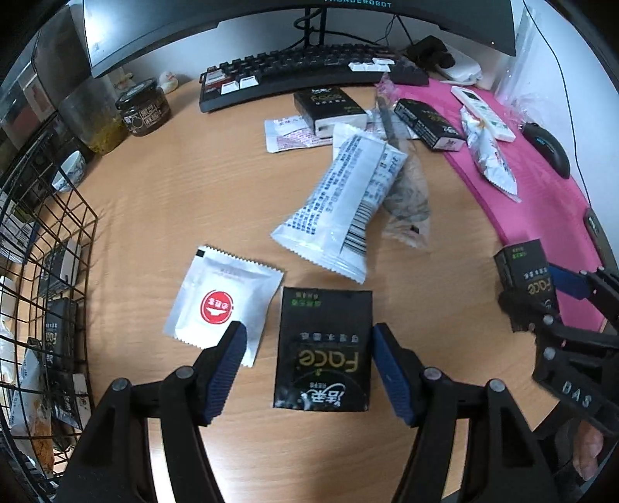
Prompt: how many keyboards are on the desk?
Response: just one

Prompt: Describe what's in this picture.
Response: A wooden desk seen from above a black gripper, with small black packs, white sachets, a keyboard, a monitor, a mouse on a pink mat and a black wire basket on the left.

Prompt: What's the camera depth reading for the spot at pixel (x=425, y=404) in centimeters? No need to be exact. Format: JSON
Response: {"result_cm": 6}

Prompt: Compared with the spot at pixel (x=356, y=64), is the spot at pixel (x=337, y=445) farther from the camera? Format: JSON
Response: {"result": false}

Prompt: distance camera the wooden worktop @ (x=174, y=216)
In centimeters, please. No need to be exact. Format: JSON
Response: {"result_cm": 17}

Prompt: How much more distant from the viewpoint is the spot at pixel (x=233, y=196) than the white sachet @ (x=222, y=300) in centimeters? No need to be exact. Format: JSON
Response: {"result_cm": 4}

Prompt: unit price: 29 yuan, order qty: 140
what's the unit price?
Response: 29 yuan

